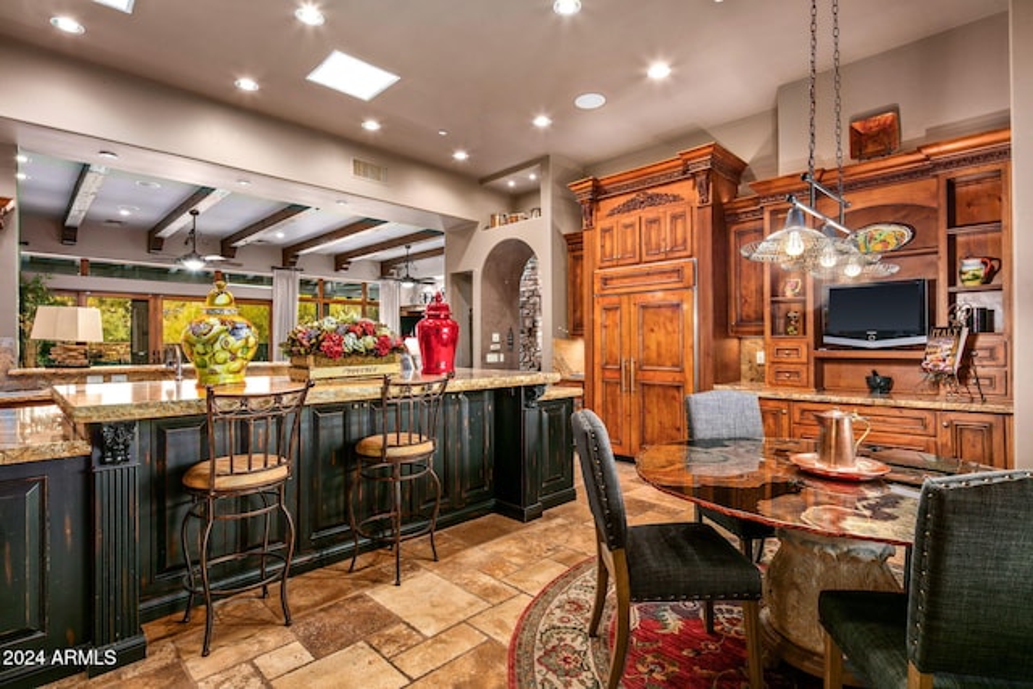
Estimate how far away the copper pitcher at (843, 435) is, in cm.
200.4
